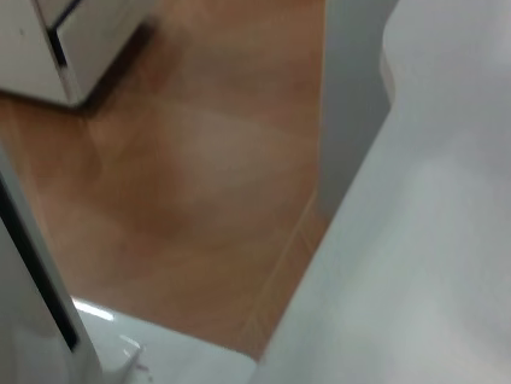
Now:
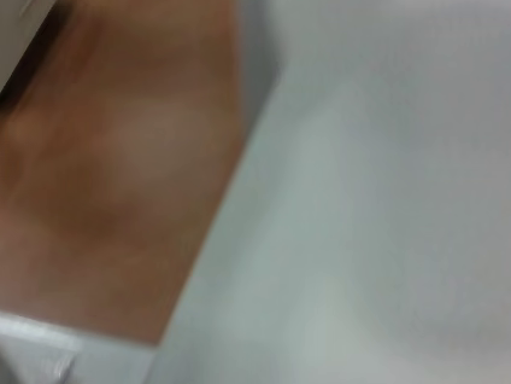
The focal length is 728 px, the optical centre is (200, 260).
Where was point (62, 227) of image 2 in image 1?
[133, 226]
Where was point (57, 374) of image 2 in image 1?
[125, 358]
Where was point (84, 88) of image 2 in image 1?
[165, 98]
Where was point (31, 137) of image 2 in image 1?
[111, 139]
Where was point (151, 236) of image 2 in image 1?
[216, 241]
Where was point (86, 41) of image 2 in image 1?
[169, 54]
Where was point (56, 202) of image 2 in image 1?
[129, 202]
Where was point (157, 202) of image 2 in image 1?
[224, 210]
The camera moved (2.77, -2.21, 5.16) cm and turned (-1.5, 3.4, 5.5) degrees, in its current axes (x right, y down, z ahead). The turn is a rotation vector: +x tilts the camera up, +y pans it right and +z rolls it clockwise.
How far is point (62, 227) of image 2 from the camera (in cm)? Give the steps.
In image 1: (133, 226)
Lens distortion: small
Corrected for the turn = (133, 226) rotated by (1.5, -3.4, -5.5) degrees = (85, 215)
Disparity in x = 85 - 62 = 23 px
Pixels from centre = 85 - 200 = -115 px
Depth = (focal length * move right - pixels from centre * move ahead) / disparity = (728 * 2.77 - (-115) * 5.16) / 23 = (2016.56 - (-593.4)) / 23 = 2609.96 / 23 = 113.5 cm
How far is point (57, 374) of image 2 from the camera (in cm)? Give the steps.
In image 1: (125, 358)
Lens distortion: small
Corrected for the turn = (125, 358) rotated by (1.5, -3.4, -5.5) degrees = (90, 348)
Disparity in x = 90 - 57 = 33 px
Pixels from centre = 90 - 200 = -110 px
Depth = (focal length * move right - pixels from centre * move ahead) / disparity = (728 * 2.77 - (-110) * 5.16) / 33 = (2016.56 - (-567.6)) / 33 = 2584.16 / 33 = 78.3 cm
